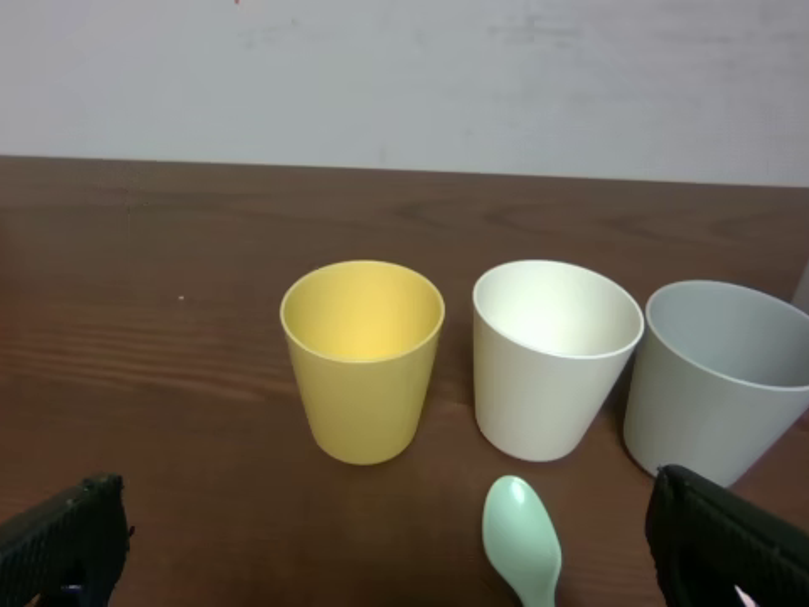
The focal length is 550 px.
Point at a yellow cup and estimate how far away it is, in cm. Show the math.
Pixel: (363, 306)
Opposite edges: (329, 455), (373, 262)
Apparent span = sqrt((373 - 329)**2 + (455 - 262)**2) = 198 px
Actual span ~ 10.1 cm
Depth = focal length * actual span / apparent span = 550 * 10.1 / 198 = 28.1 cm
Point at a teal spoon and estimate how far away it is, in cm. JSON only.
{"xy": [519, 538], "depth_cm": 23.9}
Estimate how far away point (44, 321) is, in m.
0.38
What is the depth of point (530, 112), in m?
0.54
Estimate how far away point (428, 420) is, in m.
0.31
